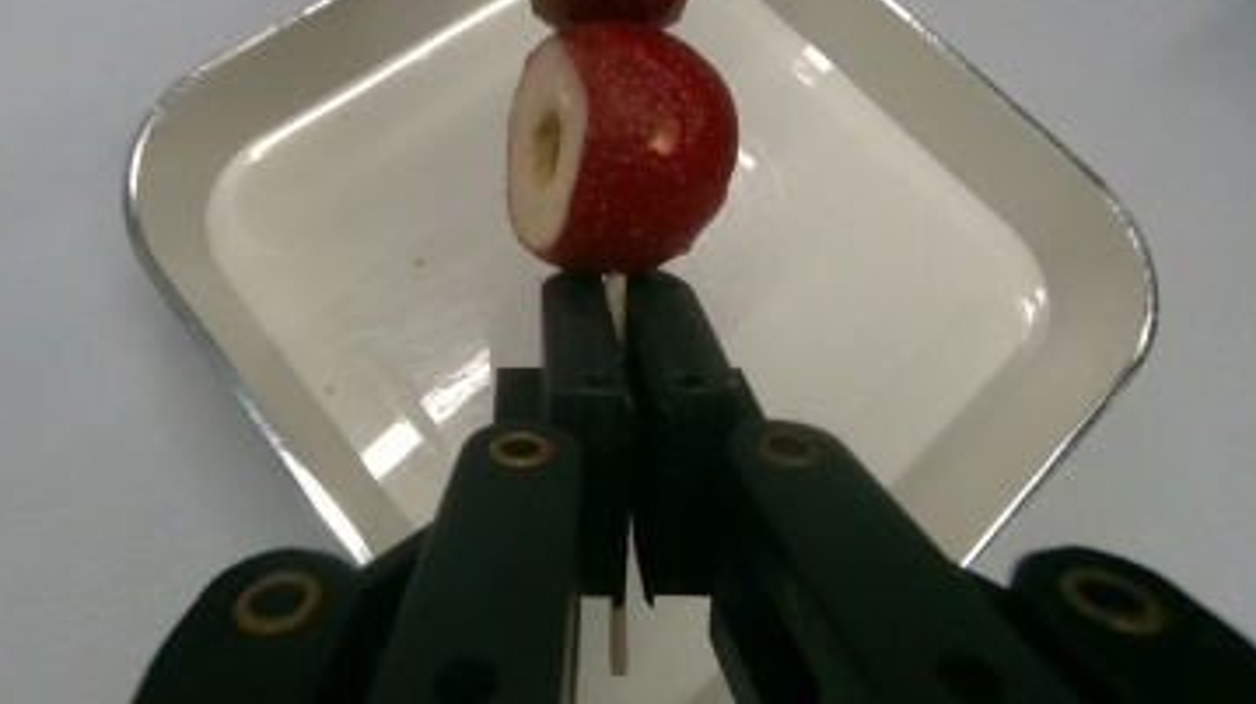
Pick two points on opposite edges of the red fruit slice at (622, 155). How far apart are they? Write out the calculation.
True size: about 3.0 cm
Edges: (622, 26), (622, 271)
Size in pixels = 271 - 26 = 245 px
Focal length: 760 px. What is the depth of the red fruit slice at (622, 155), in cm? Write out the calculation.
Distance = focal length * true size / size in pixels = 760 * 3.0 / 245 = 9.3 cm
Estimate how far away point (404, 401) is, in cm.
13.6
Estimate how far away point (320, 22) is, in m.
0.147
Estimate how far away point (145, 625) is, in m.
0.121
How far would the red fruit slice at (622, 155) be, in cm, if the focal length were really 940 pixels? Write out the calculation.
Distance = focal length * true size / size in pixels = 940 * 3.0 / 245 = 11.5 cm
